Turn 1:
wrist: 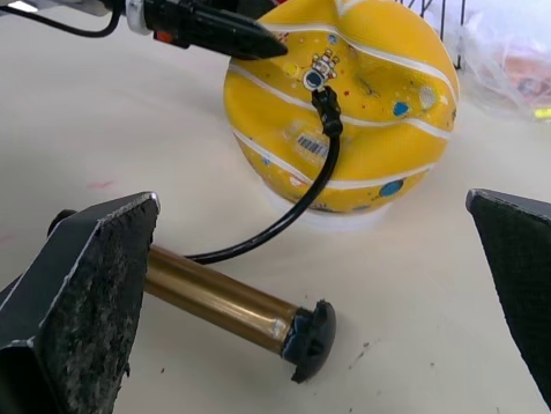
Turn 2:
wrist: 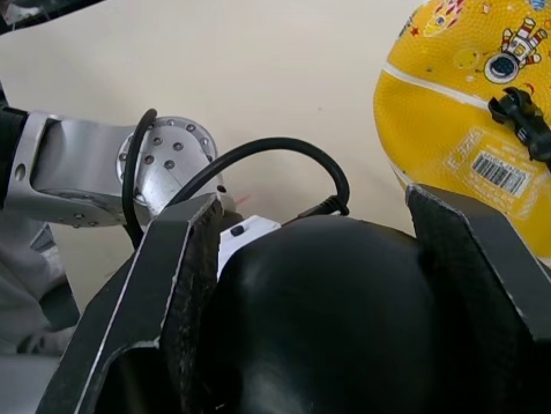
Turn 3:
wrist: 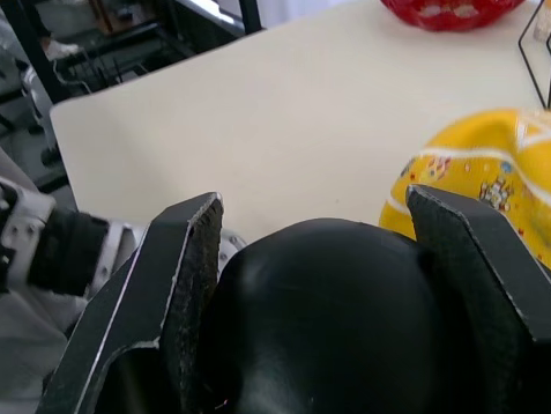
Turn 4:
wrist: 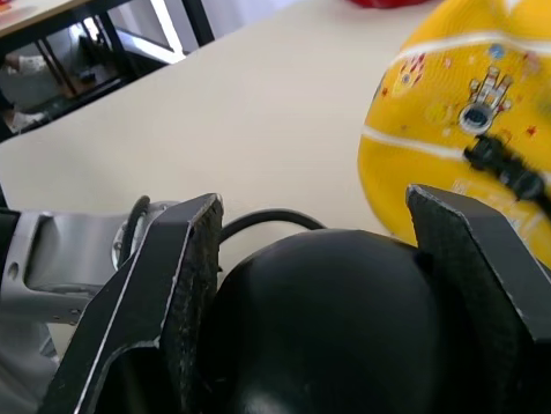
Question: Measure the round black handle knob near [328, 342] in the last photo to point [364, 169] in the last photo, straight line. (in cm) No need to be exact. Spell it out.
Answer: twenty-two centimetres

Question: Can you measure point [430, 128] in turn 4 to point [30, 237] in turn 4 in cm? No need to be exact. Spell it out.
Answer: twenty-three centimetres

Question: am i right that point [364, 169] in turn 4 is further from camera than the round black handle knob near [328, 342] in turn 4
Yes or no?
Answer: yes

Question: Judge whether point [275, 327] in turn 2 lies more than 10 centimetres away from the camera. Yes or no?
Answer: no

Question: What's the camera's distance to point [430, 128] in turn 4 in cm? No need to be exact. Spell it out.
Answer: twenty-six centimetres

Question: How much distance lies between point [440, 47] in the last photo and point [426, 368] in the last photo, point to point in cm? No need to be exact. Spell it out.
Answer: twenty-two centimetres

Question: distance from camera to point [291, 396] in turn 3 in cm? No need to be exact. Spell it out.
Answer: seven centimetres

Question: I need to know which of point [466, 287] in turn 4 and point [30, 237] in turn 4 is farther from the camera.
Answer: point [30, 237] in turn 4

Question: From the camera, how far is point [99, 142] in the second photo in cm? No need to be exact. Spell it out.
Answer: twenty-six centimetres

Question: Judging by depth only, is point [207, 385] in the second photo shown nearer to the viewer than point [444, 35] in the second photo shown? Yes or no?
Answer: yes

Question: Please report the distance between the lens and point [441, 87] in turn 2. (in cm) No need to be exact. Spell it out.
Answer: twenty-six centimetres

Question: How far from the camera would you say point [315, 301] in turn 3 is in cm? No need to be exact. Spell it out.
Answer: seven centimetres

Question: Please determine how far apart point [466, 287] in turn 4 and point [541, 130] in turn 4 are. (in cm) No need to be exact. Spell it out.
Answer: twenty centimetres

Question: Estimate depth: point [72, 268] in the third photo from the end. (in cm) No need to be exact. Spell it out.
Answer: thirty-three centimetres

